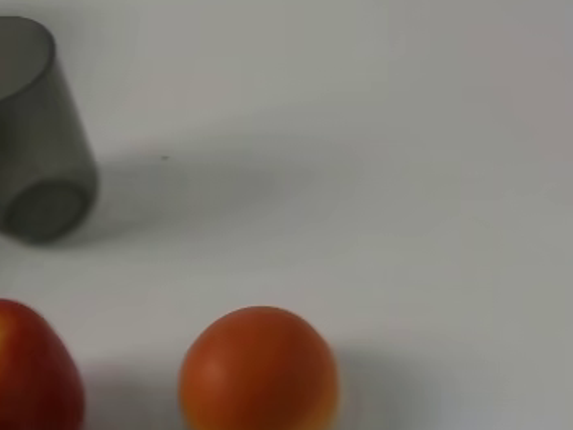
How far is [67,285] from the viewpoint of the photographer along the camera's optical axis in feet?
1.66

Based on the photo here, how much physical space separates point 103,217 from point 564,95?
0.26 meters

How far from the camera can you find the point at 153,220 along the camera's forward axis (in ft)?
1.73

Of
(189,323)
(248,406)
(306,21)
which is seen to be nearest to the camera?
(248,406)

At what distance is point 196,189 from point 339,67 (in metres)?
0.12

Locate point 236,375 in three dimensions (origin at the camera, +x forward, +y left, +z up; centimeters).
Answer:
(39.3, 2.0, -6.3)

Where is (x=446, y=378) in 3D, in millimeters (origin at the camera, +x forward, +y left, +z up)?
(441, -72, -74)

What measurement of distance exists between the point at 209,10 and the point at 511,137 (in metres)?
0.23

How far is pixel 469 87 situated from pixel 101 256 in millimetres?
229

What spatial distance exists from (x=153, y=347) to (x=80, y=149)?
0.12 m

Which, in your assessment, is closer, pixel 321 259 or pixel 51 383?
pixel 51 383

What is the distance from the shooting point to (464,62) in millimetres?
587

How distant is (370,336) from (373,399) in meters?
0.03

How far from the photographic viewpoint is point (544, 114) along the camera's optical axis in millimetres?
549

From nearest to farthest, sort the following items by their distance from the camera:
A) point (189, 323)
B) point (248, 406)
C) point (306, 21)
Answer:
point (248, 406)
point (189, 323)
point (306, 21)

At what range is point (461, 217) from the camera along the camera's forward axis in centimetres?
50.4

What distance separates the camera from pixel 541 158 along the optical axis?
1.725ft

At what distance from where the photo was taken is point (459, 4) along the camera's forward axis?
2.054ft

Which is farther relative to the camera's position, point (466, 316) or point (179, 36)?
point (179, 36)

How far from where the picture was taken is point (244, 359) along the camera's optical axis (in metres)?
0.40

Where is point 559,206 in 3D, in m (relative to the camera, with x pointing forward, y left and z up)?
(0.502, -0.140, 0.005)

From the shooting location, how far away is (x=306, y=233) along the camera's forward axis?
51.0 cm
